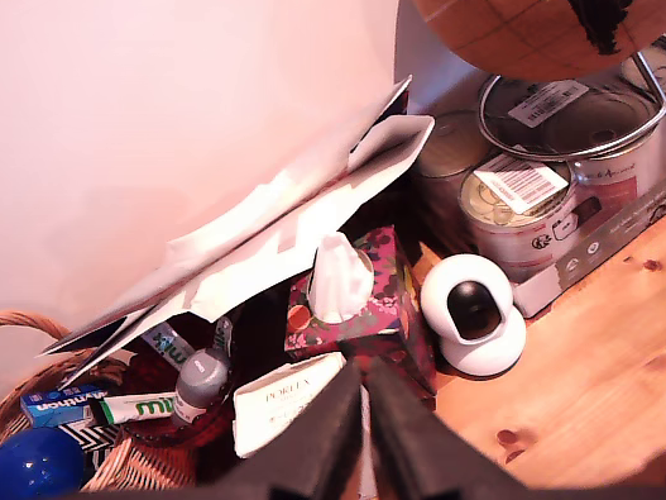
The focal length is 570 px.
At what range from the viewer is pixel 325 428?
97 mm

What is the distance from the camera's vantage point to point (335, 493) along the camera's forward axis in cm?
9.1

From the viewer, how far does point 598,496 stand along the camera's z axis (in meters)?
0.056

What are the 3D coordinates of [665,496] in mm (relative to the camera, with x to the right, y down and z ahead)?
(32, 24, 55)

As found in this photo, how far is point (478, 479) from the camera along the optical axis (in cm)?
8.0

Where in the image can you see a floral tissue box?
(357, 309)

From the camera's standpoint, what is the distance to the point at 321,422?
0.326ft

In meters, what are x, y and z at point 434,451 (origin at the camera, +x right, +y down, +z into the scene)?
(0.015, 0.031, 0.088)

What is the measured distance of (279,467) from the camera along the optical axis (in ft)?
0.279

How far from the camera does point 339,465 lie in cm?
9.4

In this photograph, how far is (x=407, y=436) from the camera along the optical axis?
9.3 cm
